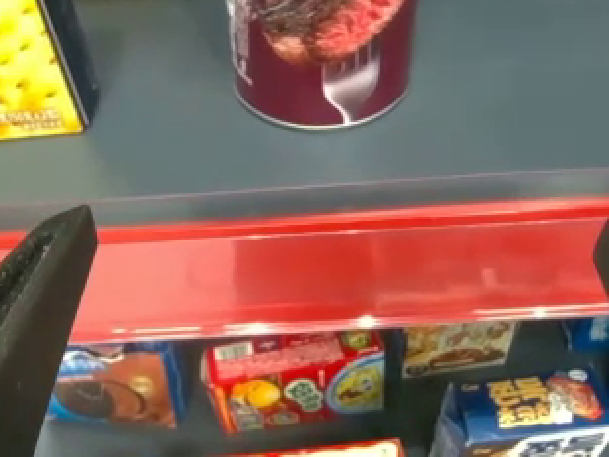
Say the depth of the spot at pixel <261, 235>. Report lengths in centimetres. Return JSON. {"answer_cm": 20.5}
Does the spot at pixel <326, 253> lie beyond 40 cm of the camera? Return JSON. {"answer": false}
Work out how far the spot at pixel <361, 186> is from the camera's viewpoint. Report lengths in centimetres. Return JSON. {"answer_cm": 21.1}
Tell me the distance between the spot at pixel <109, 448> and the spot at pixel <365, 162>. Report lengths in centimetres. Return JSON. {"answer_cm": 44.9}
